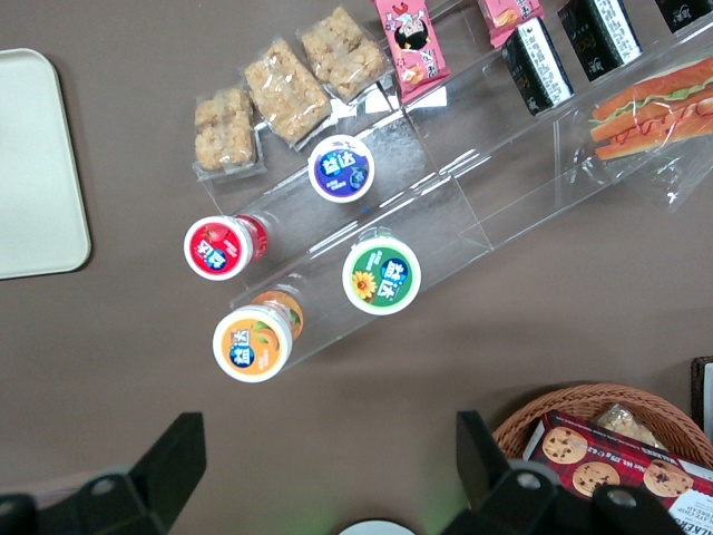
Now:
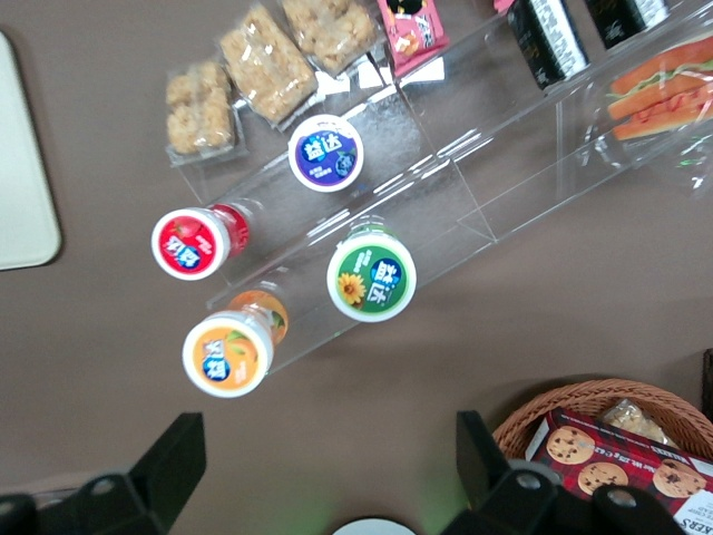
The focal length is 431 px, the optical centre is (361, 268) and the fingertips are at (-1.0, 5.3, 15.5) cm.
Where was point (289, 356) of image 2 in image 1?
[304, 351]
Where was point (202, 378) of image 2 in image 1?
[229, 364]
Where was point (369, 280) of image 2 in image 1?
[379, 277]
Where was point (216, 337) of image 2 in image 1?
[243, 327]
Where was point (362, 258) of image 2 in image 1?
[374, 257]
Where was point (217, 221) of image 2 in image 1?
[242, 227]
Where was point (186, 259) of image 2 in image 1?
[214, 261]
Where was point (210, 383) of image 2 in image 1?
[235, 369]
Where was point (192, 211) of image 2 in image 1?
[220, 218]
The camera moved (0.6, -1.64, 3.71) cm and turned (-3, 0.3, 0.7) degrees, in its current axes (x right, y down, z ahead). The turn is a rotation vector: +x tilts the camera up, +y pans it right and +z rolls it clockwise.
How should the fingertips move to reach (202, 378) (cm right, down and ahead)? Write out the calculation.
Same point in image 1: (229, 364)
Lens distortion: small
With the camera's turn undone = (229, 364) rotated by (3, -0.3, -0.7) degrees = (229, 342)
Shift in y = 342 − 378 = -36 px
Pixels from centre = 342 − 268 = 74 px
Depth = (focal length × move down − pixels from centre × move ahead) / shift = (431 × (-1.64) − 74 × 3.71) / (-36) = (-706.84 − 274.54) / (-36) = -981.38 / (-36) = 27.3 cm
Right of the camera = (x − centre x) × depth / focal length = (202 − 361) × 27.3 / 431 = -10.1 cm
Down from the camera = (y − centre y) × depth / focal length = (378 − 268) × 27.3 / 431 = 7.0 cm
Offset = (right, down, depth) − fingertips = (-10.1, 7.0, 27.3) − (-1.0, 5.3, 15.5) = (-9.1, 1.7, 11.8) cm
Between the fingers? no
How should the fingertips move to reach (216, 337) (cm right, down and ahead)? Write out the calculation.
Same point in image 1: (243, 327)
Lens distortion: small
With the camera's turn undone = (243, 327) rotated by (3, -0.3, -0.7) degrees = (242, 306)
Shift in y = 306 − 337 = -31 px
Pixels from centre = 306 − 268 = 38 px
Depth = (focal length × move down − pixels from centre × move ahead) / shift = (431 × (-1.64) − 38 × 3.71) / (-31) = (-706.84 − 140.98) / (-31) = -847.82 / (-31) = 27.3 cm
Right of the camera = (x − centre x) × depth / focal length = (216 − 361) × 27.3 / 431 = -9.2 cm
Down from the camera = (y − centre y) × depth / focal length = (337 − 268) × 27.3 / 431 = 4.4 cm
Offset = (right, down, depth) − fingertips = (-9.2, 4.4, 27.3) − (-1.0, 5.3, 15.5) = (-8.2, -0.9, 11.8) cm
Between the fingers? no
